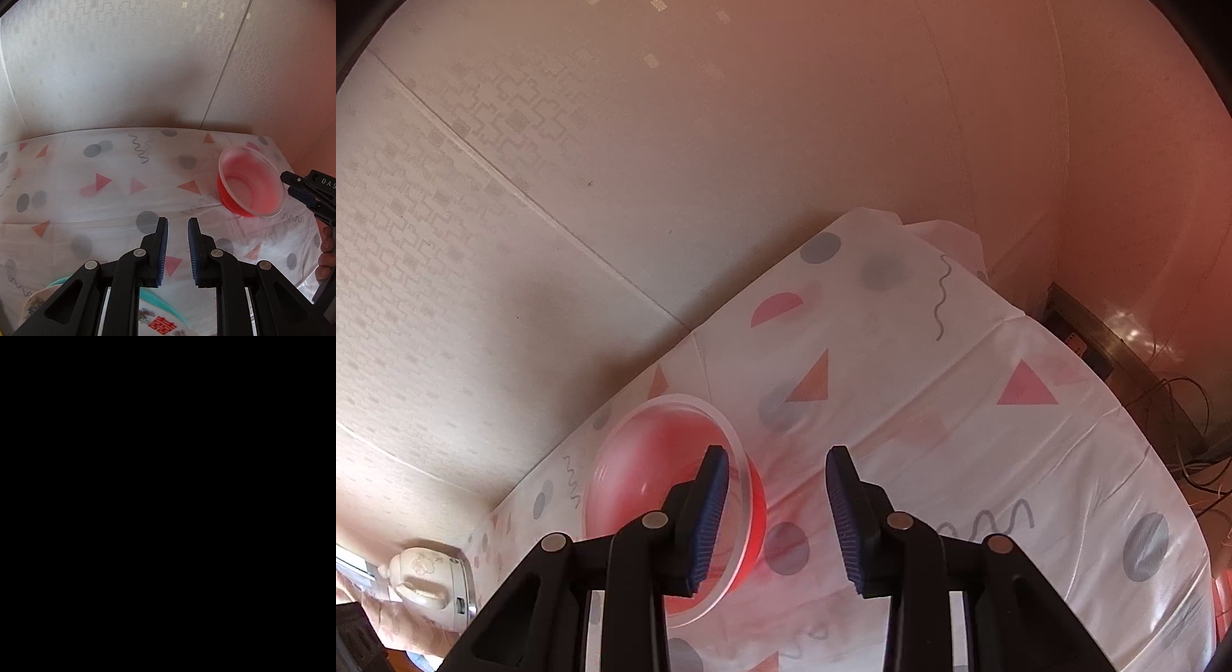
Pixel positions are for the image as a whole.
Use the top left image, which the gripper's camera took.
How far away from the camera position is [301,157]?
0.679 meters

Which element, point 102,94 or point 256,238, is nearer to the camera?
point 256,238

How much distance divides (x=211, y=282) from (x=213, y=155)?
235 millimetres

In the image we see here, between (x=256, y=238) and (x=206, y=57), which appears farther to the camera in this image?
(x=206, y=57)

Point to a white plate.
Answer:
[162, 323]

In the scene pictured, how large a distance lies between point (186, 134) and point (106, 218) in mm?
200

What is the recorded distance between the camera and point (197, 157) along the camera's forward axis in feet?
0.867

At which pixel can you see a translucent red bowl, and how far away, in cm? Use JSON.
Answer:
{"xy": [250, 181], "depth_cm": 24.6}

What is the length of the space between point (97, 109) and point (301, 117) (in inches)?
24.22

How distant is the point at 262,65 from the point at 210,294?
413 mm

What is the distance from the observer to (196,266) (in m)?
0.069

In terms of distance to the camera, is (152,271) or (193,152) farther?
(193,152)

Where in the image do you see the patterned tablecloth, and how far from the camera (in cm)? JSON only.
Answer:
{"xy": [100, 219], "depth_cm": 17.9}

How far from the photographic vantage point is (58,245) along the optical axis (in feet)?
0.482

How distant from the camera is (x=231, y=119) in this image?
366 millimetres

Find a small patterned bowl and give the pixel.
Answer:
[36,302]

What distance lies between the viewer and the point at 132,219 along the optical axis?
0.612 ft

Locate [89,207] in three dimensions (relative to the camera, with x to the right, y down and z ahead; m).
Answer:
(-0.103, 0.049, 0.185)

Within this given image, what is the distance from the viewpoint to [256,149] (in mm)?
310

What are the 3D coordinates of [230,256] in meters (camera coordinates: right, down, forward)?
(0.033, 0.046, 0.070)

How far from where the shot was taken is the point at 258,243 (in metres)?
0.188
